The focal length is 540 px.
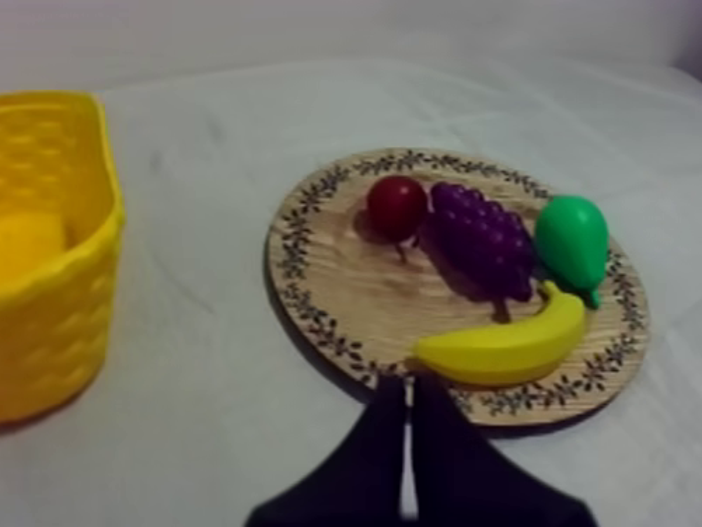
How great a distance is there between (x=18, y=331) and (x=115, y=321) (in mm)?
124

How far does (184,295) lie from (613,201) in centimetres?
46.9

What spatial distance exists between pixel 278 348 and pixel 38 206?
24.9 centimetres

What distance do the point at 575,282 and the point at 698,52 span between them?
1236mm

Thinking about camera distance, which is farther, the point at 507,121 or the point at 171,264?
the point at 507,121

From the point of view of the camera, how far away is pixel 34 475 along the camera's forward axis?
0.256 metres

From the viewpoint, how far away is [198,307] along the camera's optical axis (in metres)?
0.373

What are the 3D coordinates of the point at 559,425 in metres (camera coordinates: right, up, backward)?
(0.139, -0.110, -0.335)

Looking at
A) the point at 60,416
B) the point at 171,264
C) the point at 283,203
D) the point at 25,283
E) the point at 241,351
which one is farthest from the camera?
the point at 283,203

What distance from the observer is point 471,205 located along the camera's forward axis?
422 millimetres

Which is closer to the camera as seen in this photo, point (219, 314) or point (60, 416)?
point (60, 416)

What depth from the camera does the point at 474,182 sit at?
0.531 metres

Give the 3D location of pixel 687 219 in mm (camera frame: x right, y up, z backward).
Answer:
(410, 56, -571)

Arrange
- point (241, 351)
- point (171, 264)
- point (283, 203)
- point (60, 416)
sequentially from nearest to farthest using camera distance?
1. point (60, 416)
2. point (241, 351)
3. point (171, 264)
4. point (283, 203)

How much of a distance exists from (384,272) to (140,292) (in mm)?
187

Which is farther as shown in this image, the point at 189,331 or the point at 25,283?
the point at 189,331

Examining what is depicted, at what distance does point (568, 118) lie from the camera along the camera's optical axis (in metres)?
0.727

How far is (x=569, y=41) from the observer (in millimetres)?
933

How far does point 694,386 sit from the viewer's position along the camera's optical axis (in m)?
0.372

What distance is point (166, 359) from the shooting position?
0.336 metres

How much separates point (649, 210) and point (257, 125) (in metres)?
0.460

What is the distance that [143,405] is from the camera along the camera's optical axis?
1.008 ft

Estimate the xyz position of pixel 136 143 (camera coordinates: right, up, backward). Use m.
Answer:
(-0.221, 0.122, -0.517)
